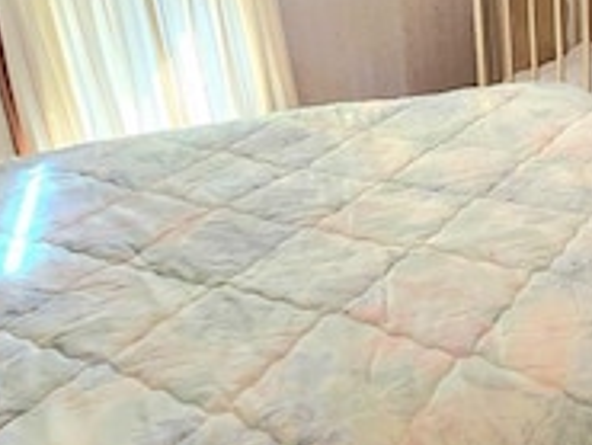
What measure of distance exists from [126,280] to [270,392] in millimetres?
424

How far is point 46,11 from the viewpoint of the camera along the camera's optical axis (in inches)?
92.4

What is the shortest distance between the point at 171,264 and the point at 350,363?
45 cm

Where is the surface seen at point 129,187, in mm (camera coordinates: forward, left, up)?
(1733, 295, 72)

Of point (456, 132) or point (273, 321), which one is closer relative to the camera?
point (273, 321)

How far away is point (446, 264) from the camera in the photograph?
48.8 inches

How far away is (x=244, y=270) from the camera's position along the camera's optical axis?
4.40 ft

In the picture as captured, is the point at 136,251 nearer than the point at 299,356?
No

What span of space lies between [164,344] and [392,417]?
354mm

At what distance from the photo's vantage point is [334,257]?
133cm

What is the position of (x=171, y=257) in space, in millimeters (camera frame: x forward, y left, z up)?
(1426, 180, -51)

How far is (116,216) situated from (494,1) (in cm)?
180

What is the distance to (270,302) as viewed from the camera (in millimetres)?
1233

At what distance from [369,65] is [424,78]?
0.93ft

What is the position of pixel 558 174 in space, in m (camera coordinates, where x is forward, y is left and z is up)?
(1.47, -0.48, 0.08)

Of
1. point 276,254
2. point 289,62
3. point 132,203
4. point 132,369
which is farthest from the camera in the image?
point 289,62

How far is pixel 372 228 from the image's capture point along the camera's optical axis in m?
1.41

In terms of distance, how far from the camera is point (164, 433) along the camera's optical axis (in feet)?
3.29

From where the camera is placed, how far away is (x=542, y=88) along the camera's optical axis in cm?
188

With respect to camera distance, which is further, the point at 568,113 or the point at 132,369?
the point at 568,113

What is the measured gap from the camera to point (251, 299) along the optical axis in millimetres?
1251

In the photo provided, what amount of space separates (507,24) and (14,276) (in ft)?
6.01

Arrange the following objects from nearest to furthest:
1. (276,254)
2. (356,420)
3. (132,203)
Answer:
(356,420)
(276,254)
(132,203)
